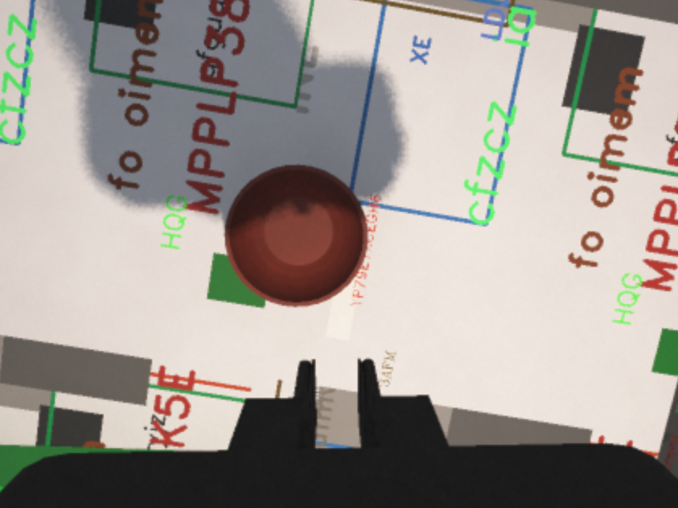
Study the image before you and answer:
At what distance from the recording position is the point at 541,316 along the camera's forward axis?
37.9 cm

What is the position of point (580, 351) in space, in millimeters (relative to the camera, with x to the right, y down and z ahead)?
(170, 69, 384)

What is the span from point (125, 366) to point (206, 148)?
16.3cm

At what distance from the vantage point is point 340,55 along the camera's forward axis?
0.346 metres

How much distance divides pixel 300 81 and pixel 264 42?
34 mm

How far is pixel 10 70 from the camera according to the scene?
1.124 ft

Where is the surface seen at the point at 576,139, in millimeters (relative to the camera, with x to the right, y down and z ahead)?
(160, -77, 359)

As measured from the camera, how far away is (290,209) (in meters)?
0.358

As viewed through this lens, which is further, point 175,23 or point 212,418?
point 212,418

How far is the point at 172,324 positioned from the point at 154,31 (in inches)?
7.71

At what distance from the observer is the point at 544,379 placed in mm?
387

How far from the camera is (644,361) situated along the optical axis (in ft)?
1.268

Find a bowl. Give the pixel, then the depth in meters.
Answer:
[296, 235], 0.361 meters

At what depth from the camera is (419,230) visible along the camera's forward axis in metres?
0.367

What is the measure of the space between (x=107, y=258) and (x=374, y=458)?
0.320m

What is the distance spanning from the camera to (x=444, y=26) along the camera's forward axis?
34.5 cm
